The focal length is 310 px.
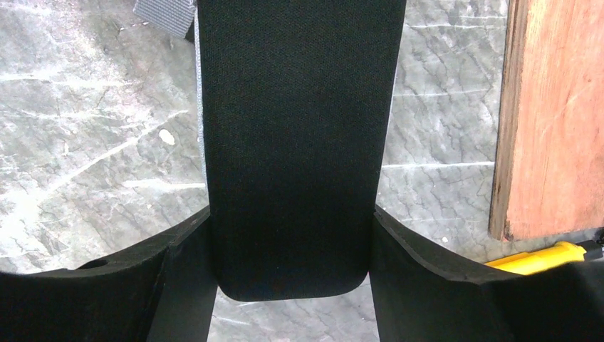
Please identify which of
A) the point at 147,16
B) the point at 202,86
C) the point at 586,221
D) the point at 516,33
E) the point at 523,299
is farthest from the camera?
the point at 586,221

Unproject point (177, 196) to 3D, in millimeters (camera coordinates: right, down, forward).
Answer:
(-67, 14, 160)

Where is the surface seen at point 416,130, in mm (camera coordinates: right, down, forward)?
(60, -21, 171)

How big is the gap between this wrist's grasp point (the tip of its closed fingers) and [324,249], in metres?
0.032

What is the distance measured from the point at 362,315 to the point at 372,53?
6.53 inches

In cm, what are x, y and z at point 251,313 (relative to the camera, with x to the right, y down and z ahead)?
(-3.4, 8.7, 18.6)

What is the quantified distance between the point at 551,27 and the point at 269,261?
0.582ft

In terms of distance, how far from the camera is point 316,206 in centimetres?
11.6

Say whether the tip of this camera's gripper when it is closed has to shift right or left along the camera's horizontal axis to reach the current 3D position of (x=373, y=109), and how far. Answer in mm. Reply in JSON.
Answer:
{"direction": "right", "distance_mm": 28}

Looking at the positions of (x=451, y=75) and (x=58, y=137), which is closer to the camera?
(x=58, y=137)

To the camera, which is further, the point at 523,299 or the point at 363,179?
the point at 363,179

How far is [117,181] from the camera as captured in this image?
15.3 centimetres

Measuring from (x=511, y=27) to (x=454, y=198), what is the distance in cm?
9.7

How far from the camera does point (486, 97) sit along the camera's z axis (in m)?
0.172

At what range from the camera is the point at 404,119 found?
0.550 ft

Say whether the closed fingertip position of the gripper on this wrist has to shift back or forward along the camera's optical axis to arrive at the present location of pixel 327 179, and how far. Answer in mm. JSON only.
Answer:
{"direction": "back", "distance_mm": 37}

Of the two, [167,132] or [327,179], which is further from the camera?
[167,132]

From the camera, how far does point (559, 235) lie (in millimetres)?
202

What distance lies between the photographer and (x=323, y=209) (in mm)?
116

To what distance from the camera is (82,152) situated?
14.7 cm

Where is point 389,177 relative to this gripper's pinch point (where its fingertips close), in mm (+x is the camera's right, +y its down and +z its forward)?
(53, -14, 27)

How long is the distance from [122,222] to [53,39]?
3.52 inches

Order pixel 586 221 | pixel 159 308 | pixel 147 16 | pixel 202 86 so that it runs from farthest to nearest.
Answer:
pixel 586 221
pixel 147 16
pixel 202 86
pixel 159 308

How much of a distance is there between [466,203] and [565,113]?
0.071 metres

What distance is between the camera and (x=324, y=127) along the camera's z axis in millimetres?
106

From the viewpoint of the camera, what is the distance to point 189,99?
148 mm

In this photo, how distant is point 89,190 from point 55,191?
0.015m
